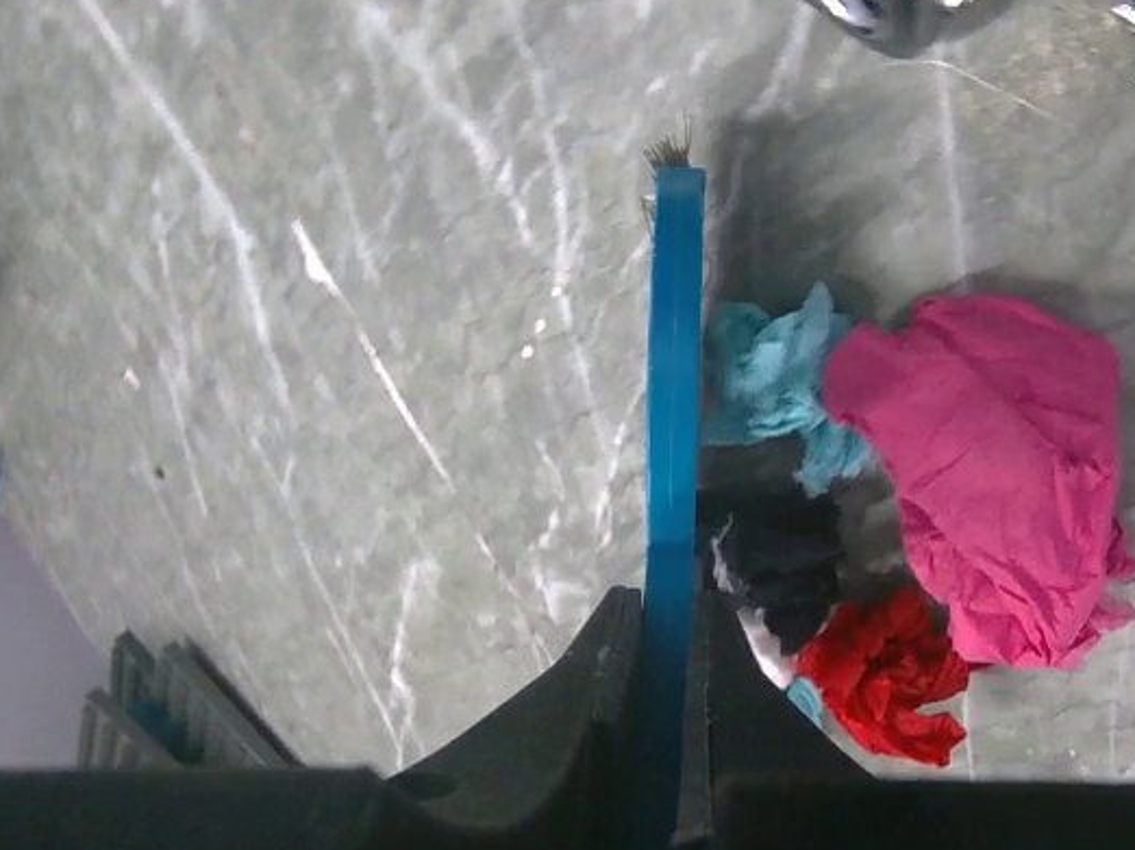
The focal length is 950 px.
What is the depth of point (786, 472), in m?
0.23
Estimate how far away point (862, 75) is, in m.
0.17
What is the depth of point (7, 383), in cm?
51.3
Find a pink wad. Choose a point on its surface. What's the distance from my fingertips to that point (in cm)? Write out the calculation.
Where the fingertips would meet: pixel (671, 605), depth ≈ 14.9 cm
Pink wad: pixel (977, 394), depth ≈ 16.2 cm
Forward = object depth − fingertip depth = 16.2 − 14.9 = 1.3 cm
Right of the fingertips ≈ 5.2 cm
Down from the fingertips ≈ -3.4 cm
Distance = √(forward² + right² + down²) = √(1.3² + 5.2² + (-3.4)²) = 6.3 cm
